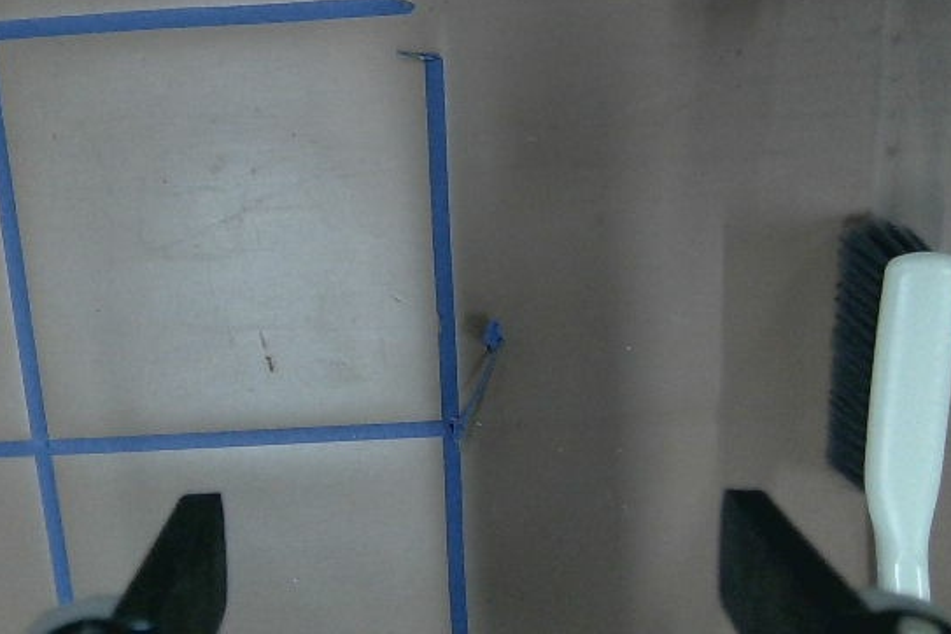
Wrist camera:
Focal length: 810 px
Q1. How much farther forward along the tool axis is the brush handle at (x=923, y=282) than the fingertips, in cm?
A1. 24

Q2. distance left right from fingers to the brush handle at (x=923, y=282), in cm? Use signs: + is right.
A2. 23

